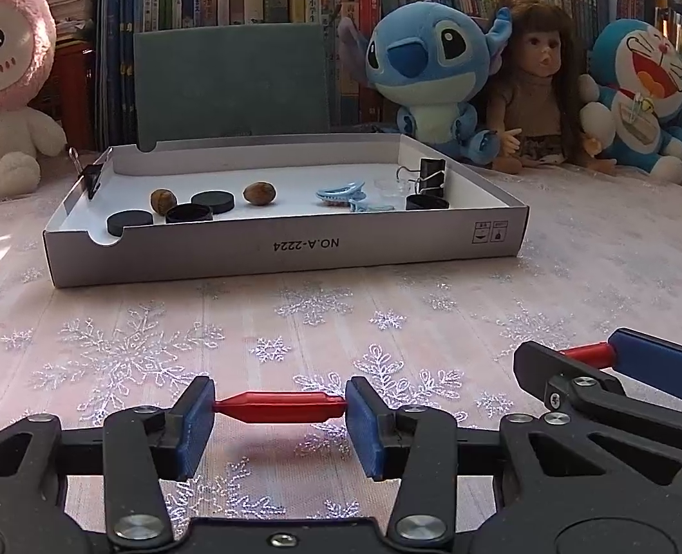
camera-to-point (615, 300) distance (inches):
10.9
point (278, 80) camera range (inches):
19.7
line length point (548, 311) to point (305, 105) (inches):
14.6
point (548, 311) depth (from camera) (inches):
10.2
